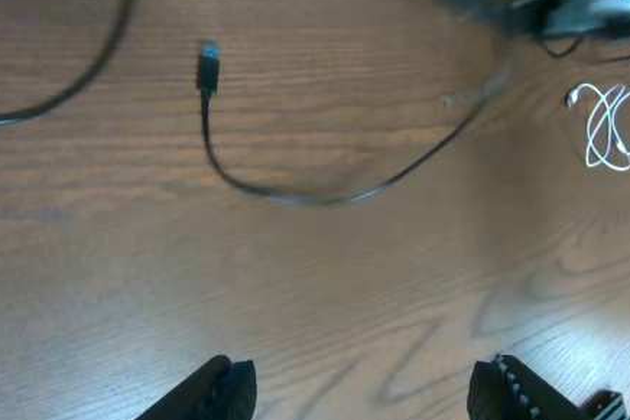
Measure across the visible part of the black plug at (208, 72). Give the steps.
Real span ≈ 4.3 cm
Edge pixels: (208, 44), (208, 94)
Span in the image = 94 - 44 = 50 px
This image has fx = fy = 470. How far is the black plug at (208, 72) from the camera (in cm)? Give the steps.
Depth = focal length × real span / span in the image = 470 × 4.3 / 50 = 40.4 cm
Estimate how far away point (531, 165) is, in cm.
60.2
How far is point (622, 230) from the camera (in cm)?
71.3
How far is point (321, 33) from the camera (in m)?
0.443
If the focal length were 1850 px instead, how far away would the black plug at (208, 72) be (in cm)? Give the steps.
Depth = focal length × real span / span in the image = 1850 × 4.3 / 50 = 159.1 cm
